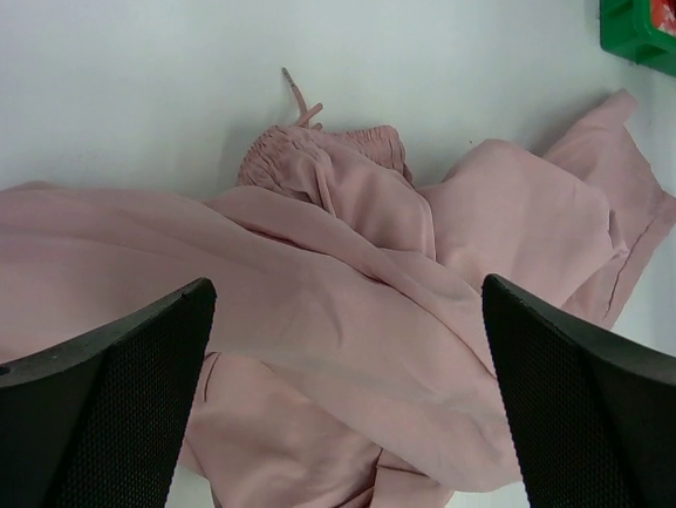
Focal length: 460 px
The approach-axis offset between the TCP and the looped drawstring at (307, 114) is 217 mm.
The approach-axis offset between the TCP and the magenta garment at (348, 393) is 16 mm.
Centering the tool tip on the looped drawstring at (307, 114) calls for a sideways translation of 30 mm left.
